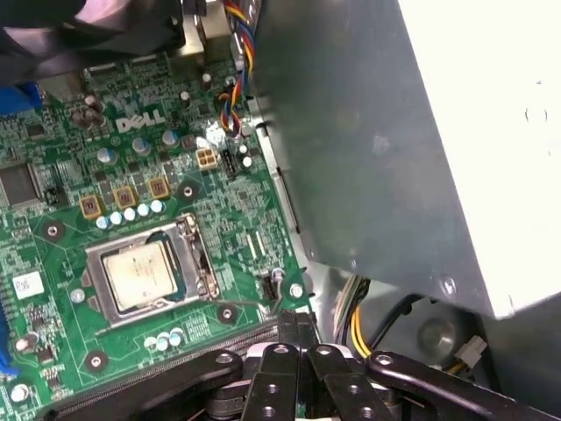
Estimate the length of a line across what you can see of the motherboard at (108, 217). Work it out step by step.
Real size ≈ 15.6 cm
Edge pixels: (70, 101), (157, 364)
Apparent size = sqrt((157 - 70)^2 + (364 - 101)^2) = 277 px
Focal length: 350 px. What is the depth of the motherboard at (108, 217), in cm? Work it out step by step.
Depth = focal length * real size / apparent size = 350 * 15.6 / 277 = 19.7 cm
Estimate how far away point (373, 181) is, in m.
0.110
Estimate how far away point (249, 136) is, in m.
0.209
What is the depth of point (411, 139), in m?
0.086
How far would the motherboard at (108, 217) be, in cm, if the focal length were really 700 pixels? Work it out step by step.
Depth = focal length * real size / apparent size = 700 * 15.6 / 277 = 39.4 cm
